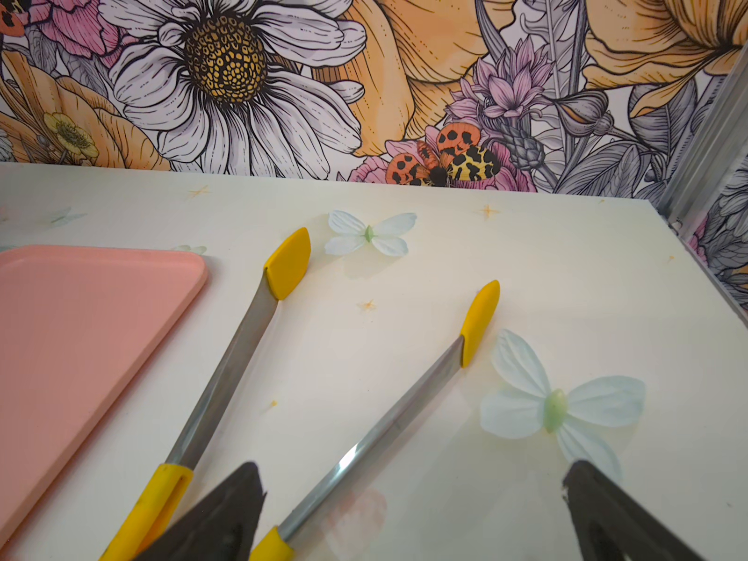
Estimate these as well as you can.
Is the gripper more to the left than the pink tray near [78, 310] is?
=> No
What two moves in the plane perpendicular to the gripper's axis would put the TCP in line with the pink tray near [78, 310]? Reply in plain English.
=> To line the gripper up with the pink tray near [78, 310] in its own frame, it should move 27.5 centimeters to the left and 3.7 centimeters down.
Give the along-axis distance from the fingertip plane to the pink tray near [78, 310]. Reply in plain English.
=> Moving straight along its axis, the tool tip reaches the level of the pink tray near [78, 310] after 15.7 centimeters.
